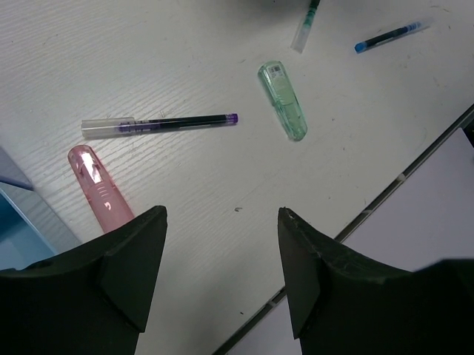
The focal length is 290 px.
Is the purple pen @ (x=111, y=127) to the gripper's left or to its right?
Left

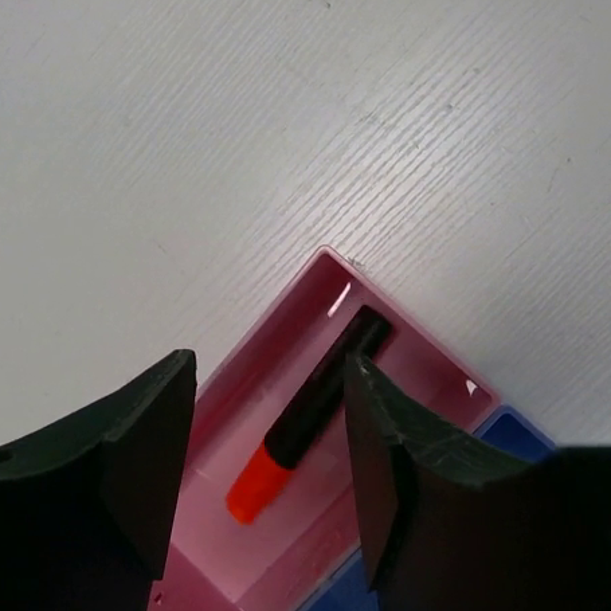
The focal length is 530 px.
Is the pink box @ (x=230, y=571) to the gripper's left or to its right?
Left

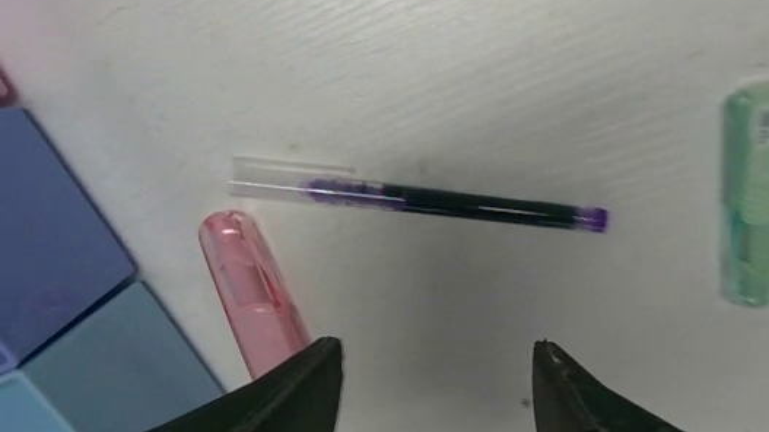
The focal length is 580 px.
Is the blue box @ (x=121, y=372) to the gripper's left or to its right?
Left

